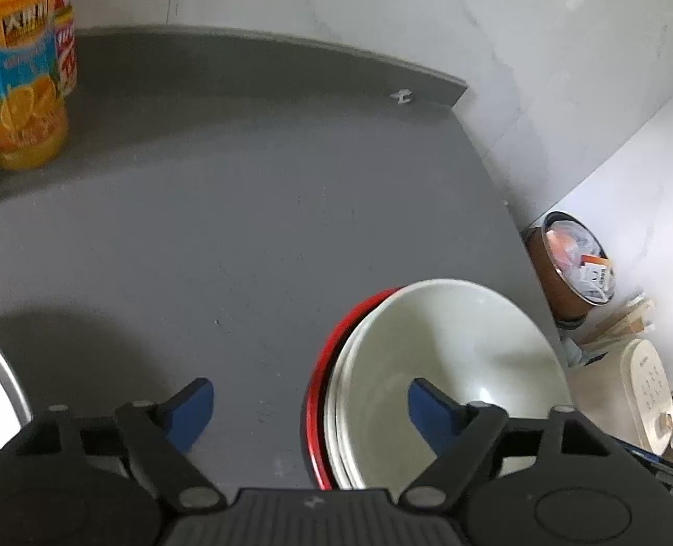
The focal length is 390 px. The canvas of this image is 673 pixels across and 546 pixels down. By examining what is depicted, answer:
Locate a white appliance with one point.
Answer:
(639, 398)

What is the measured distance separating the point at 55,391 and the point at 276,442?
0.514ft

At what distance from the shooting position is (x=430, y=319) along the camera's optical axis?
221mm

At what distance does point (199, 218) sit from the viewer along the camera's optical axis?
301 mm

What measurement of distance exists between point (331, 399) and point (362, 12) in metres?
0.44

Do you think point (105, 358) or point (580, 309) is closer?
point (105, 358)

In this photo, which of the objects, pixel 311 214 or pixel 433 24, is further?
pixel 433 24

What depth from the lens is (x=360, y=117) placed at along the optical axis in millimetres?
447

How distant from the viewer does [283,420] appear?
0.821 ft

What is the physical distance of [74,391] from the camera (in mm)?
204

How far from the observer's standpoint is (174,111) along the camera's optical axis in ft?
1.14

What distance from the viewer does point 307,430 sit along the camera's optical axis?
17.5 cm

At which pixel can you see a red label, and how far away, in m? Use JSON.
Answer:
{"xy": [66, 40], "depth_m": 0.258}

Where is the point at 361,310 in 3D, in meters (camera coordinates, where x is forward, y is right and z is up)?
(0.216, 0.014, -0.021)

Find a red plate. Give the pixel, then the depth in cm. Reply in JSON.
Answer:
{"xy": [317, 393], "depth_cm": 18.3}

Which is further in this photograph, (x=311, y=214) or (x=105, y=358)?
(x=311, y=214)

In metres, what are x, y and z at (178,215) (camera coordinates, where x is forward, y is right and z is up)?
(0.296, -0.128, 0.049)

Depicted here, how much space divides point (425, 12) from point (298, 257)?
364 millimetres

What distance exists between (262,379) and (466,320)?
0.14 meters

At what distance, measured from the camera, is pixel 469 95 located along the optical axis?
0.55 m
